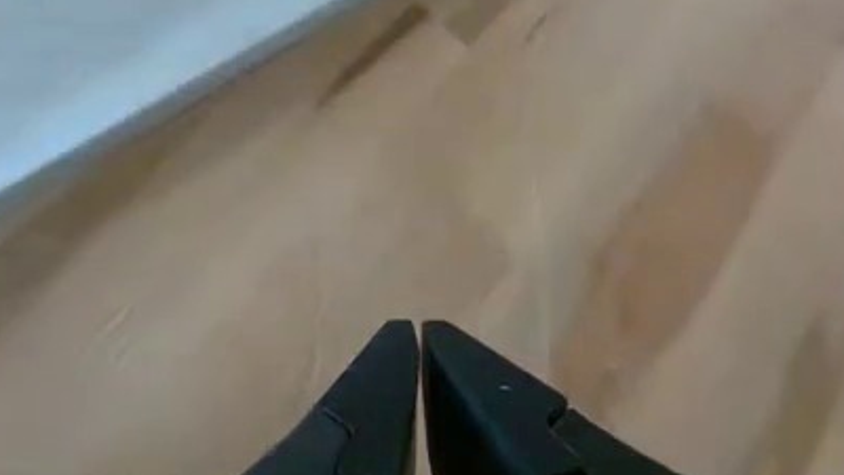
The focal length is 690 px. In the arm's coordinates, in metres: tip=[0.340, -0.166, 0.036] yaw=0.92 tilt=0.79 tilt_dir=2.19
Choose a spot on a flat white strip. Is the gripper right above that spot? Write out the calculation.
Flat white strip: at (51, 83)
Where the gripper would land: (340, 398)
Gap right in the picture ≈ -0.069 m
Gap up in the picture ≈ 0.069 m
Picture right, in the arm's axes = (cos(yaw), sin(yaw)) = (cos(0.92), sin(0.92)) = (0.606, 0.796)
Picture up, in the arm's axes = (-sin(yaw), cos(yaw)) = (-0.796, 0.606)
Move = gap right × picture right + gap up × picture up = -0.069 × (0.606, 0.796) + 0.069 × (-0.796, 0.606) = (-0.097, -0.013) m
New position = tip + move = (0.340, -0.166) + (-0.097, -0.013) = (0.243, -0.179) m
Distance to move = √((-0.097)² + (-0.013)²) = 0.098 m
Lined up (within 0.02 m)? 0.098 ≥ 0.02, so no
